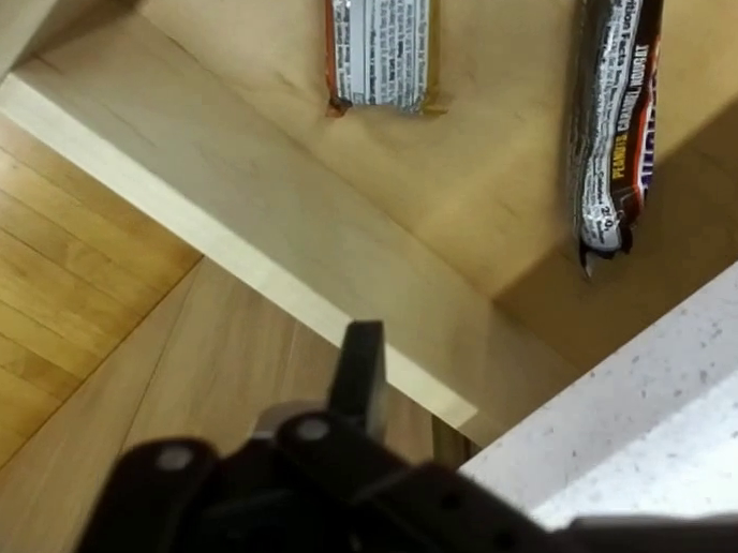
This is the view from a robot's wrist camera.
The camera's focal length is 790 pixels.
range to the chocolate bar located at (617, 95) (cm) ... 28.7
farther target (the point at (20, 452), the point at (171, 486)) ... point at (20, 452)
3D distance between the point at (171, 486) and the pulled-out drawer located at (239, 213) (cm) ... 17.0
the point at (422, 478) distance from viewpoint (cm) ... 9.7
